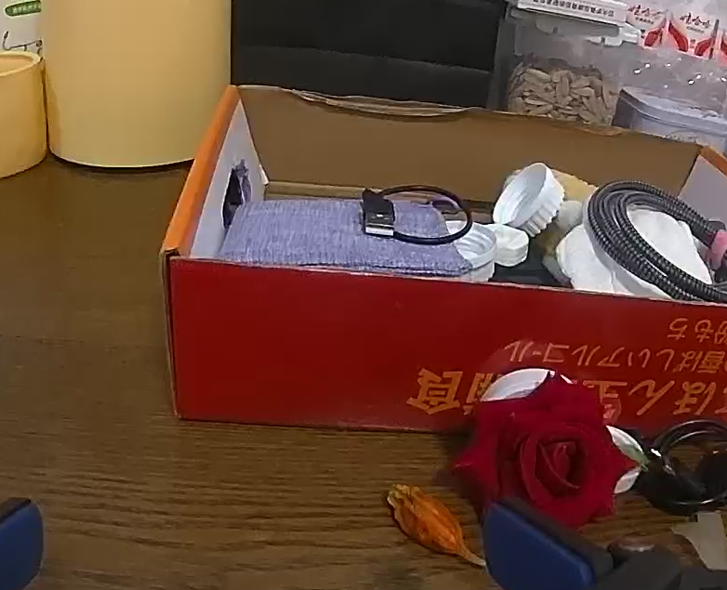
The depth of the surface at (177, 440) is twenty-five centimetres.
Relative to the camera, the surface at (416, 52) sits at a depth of fifty-eight centimetres.
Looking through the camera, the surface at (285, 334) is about twenty-four centimetres away.
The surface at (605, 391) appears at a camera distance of twenty-six centimetres.
